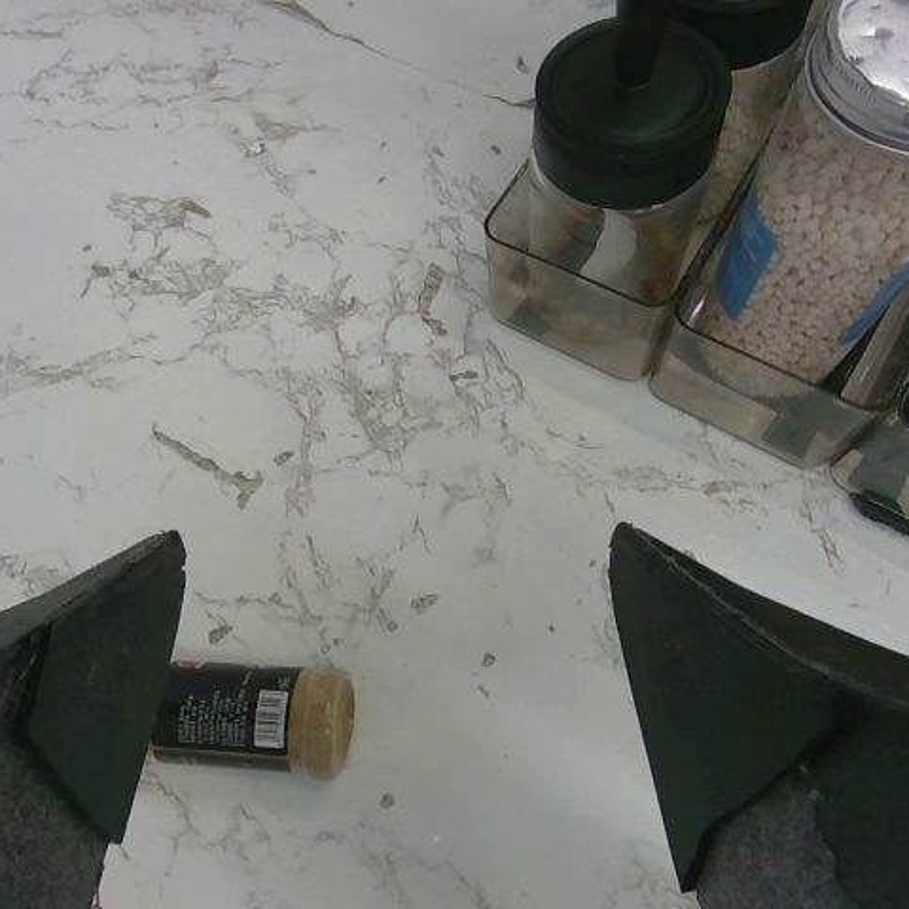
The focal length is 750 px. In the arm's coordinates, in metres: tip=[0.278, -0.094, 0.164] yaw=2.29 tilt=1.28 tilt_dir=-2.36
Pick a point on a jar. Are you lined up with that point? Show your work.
Jar: at (877, 160)
Spot straight below the gripper: (474, 653)
Gap right in the picture ≈ 0.121 m
Gap up in the picture ≈ 0.103 m
Picture right, in the arm's axes = (cos(yaw), sin(yaw)) = (cos(2.29), sin(2.29)) = (-0.659, 0.752)
Picture up, in the arm's axes = (-sin(yaw), cos(yaw)) = (-0.752, -0.659)
Move = gap right × picture right + gap up × picture up = 0.121 × (-0.659, 0.752) + 0.103 × (-0.752, -0.659) = (-0.157, 0.023) m
New position = tip + move = (0.278, -0.094) + (-0.157, 0.023) = (0.121, -0.071) m
Length of the move = √((-0.157)² + 0.023²) = 0.159 m
Lined up (within 0.02 m)? 0.159 ≥ 0.02, so no
